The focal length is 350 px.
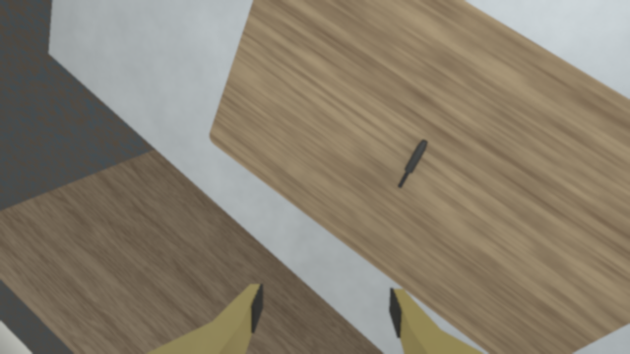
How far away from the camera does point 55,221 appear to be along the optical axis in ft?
2.051

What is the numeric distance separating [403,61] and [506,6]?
0.074m

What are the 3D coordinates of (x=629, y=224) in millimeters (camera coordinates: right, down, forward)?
(220, 33, 247)

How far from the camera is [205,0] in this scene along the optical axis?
1.072 ft

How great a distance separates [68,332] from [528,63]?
66.2cm

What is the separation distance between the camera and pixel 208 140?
39.3 centimetres

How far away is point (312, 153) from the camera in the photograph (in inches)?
13.35

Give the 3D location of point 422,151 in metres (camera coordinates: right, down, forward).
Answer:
(0.087, -0.020, 0.284)

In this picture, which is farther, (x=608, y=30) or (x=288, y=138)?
(x=288, y=138)

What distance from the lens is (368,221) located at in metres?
0.341

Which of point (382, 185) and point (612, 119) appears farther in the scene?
point (382, 185)

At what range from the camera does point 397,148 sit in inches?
11.81

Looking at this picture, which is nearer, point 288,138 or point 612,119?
point 612,119

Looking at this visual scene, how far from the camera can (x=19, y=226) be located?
59.1 centimetres

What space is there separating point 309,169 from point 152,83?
0.209m

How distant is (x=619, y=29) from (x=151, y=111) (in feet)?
1.399

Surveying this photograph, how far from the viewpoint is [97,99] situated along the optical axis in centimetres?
158.2

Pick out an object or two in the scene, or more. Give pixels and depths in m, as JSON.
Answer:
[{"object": "plug", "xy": [413, 160], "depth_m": 0.289}]
